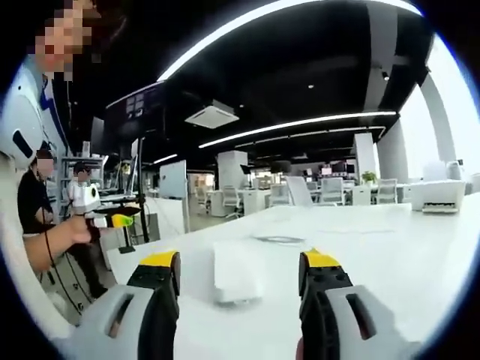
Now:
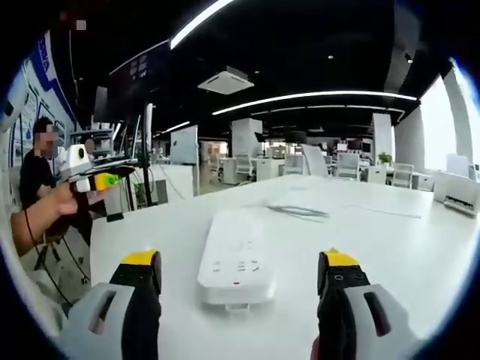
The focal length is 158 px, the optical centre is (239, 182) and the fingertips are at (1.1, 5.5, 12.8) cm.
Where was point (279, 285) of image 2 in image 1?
[267, 300]
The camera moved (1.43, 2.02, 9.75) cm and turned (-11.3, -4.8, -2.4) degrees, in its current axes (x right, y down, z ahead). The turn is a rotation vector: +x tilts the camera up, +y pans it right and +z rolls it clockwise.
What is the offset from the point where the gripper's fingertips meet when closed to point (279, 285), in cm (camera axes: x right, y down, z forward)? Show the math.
Match in image 1: (267, 300)
Lens distortion: too large to triangulate
Depth: about 15.1 cm
Right of the camera: about 4.6 cm
Down from the camera: about 12.0 cm
From the fingertips = (right, down, depth) - fingertips = (4.6, 12.0, 15.1) - (1.1, 5.5, 12.8) = (3.5, 6.5, 2.3) cm
Is that point where the fingertips would close? no
